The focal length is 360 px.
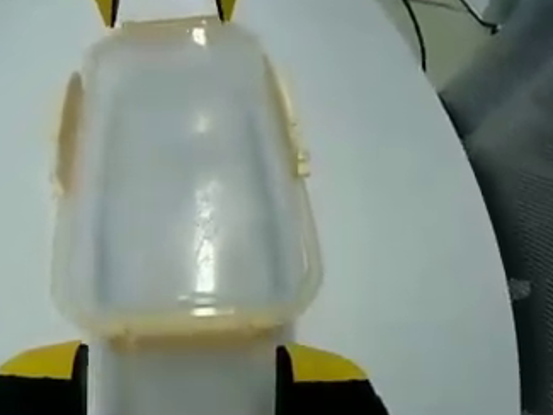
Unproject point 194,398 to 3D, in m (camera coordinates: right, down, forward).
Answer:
(-0.038, 0.103, 0.171)

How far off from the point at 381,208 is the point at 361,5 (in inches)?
10.25

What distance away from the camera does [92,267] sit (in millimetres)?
182

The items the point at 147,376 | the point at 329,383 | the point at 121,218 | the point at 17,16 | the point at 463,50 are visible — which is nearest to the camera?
the point at 329,383

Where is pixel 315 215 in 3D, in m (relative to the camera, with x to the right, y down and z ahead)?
(0.025, 0.005, 0.232)

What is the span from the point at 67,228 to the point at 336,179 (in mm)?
179

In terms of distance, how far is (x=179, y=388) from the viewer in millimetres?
172

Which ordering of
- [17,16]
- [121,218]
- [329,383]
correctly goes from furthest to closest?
[17,16] → [121,218] → [329,383]

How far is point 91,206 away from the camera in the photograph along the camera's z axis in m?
0.20

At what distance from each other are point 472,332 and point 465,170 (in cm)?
12.8

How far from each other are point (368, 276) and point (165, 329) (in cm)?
12.4

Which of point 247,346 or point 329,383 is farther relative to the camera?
point 247,346

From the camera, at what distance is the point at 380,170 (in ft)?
0.84

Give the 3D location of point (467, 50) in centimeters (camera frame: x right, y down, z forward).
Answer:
(119.4, -86.6, 177.5)

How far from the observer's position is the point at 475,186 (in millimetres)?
266

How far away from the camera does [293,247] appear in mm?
210

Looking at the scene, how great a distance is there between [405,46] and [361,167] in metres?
0.18

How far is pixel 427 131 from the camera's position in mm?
283

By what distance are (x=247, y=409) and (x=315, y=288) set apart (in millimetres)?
77

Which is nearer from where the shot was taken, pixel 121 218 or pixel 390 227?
pixel 121 218

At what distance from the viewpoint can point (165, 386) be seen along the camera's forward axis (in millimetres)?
171

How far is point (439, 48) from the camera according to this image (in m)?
1.75

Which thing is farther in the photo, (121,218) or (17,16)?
(17,16)
